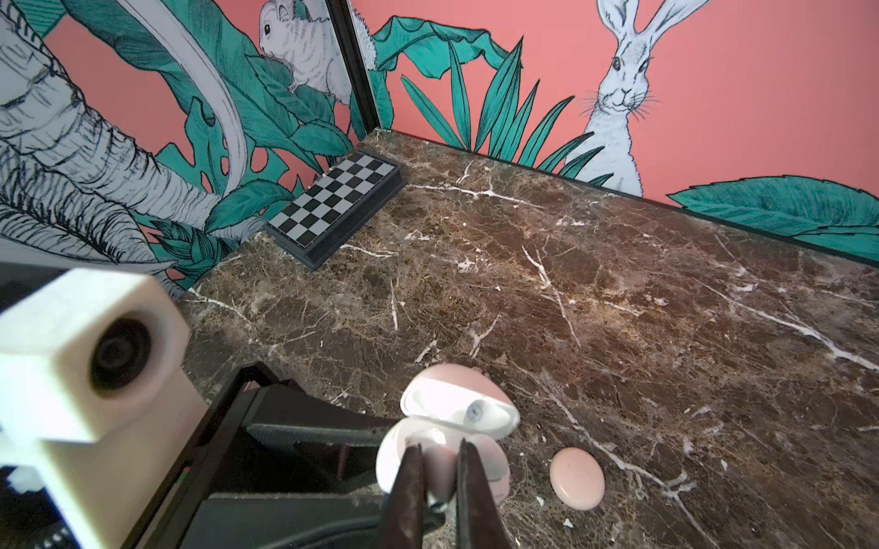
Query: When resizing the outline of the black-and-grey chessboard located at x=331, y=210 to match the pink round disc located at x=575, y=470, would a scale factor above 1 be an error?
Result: Yes.
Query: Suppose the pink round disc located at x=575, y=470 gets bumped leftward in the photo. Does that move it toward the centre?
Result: Yes.
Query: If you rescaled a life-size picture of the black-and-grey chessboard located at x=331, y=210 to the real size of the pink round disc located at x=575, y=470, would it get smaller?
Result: Yes.
